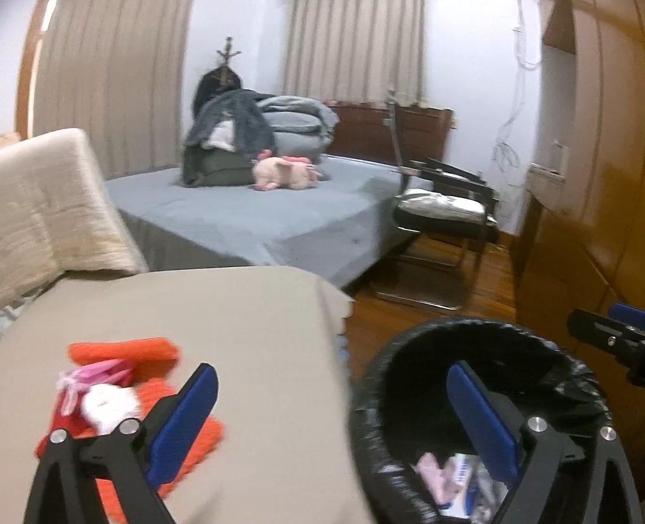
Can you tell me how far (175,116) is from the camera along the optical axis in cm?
225.0

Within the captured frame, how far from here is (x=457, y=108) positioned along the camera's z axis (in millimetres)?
1994

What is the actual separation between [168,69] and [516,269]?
3.284 metres

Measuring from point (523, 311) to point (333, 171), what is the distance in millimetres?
1381

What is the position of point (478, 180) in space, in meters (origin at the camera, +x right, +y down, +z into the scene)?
(0.860, -0.468, 1.405)

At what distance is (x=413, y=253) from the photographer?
6.139ft

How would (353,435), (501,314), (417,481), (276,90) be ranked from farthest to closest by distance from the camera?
(276,90)
(501,314)
(353,435)
(417,481)

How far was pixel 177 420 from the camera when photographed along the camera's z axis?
0.239ft

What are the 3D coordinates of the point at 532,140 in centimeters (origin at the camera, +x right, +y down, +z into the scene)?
(168.3, -102.7, 174.9)

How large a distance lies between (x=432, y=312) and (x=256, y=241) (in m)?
0.929

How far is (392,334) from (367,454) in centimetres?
97.8

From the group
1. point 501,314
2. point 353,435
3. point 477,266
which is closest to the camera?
point 353,435

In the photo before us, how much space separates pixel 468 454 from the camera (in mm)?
321

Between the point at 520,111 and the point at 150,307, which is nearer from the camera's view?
the point at 150,307

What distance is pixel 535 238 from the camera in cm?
130.9

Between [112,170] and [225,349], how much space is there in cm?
246.7

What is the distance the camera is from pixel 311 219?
0.944m

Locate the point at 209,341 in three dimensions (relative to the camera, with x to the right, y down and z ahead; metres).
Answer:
(-0.142, 0.098, 0.336)

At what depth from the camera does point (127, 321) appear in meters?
0.347

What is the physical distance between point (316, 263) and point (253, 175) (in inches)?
28.31

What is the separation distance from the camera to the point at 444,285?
58.72 inches

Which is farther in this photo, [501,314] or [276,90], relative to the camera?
[276,90]

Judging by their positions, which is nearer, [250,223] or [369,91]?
[250,223]
